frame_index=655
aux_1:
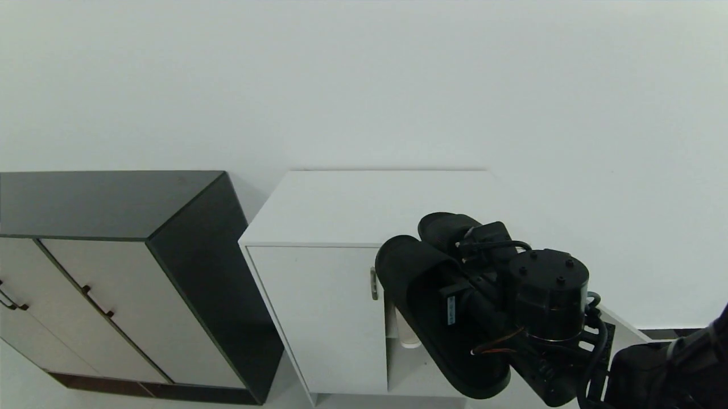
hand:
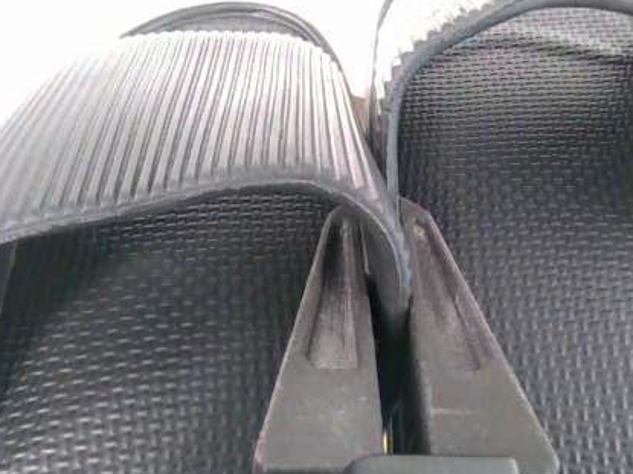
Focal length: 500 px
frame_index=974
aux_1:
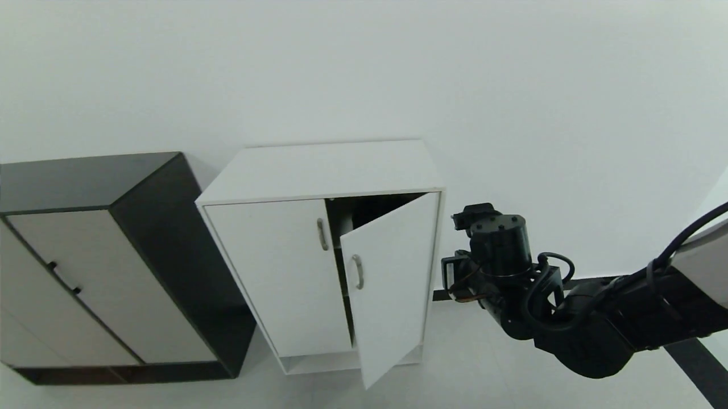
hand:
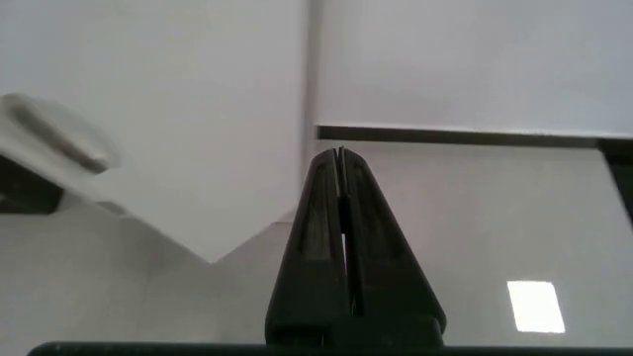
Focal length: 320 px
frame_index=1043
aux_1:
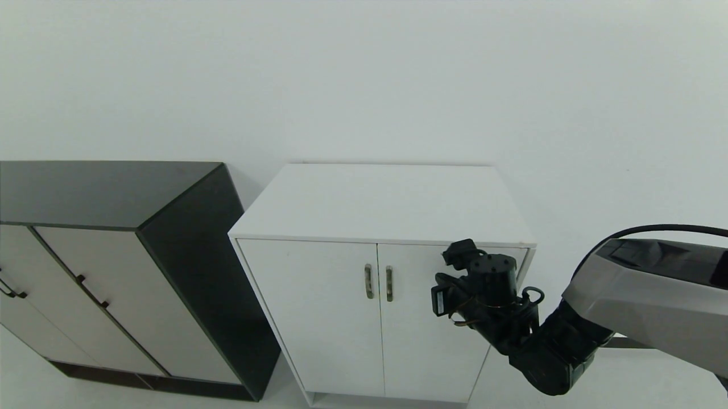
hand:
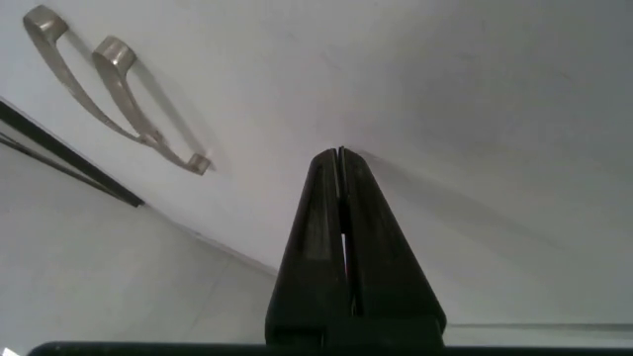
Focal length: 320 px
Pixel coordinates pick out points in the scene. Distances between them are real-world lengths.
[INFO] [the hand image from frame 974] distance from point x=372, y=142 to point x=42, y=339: 107.4 cm
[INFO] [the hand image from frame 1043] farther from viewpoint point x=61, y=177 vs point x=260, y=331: Point x=61, y=177
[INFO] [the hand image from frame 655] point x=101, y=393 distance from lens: 15.2 cm
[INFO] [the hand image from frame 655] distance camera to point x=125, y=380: 15.5 cm
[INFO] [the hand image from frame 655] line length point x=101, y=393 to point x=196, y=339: 3.1 cm
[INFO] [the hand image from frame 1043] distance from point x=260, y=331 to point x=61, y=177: 80.4 cm
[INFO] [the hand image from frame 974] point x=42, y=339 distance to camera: 83.1 cm
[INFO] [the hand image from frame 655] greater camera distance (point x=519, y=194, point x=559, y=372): Point x=519, y=194
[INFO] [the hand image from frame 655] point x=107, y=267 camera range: 17.1 cm
